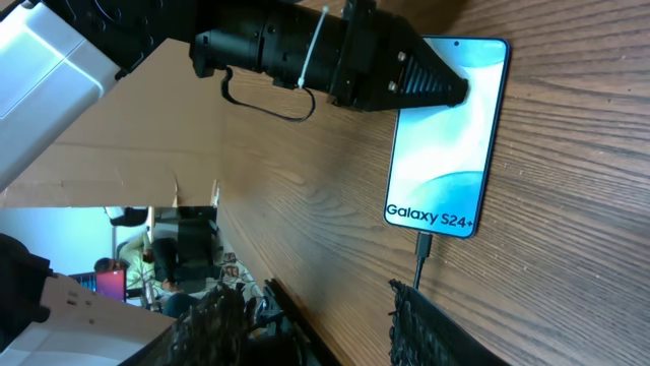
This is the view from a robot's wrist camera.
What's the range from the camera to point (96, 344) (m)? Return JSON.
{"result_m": 0.28}

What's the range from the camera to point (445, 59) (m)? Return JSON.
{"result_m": 0.27}

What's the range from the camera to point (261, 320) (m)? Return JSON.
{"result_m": 0.52}

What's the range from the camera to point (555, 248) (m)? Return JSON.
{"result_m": 0.22}

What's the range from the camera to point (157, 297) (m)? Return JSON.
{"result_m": 2.62}

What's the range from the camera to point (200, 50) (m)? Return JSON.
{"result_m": 0.23}

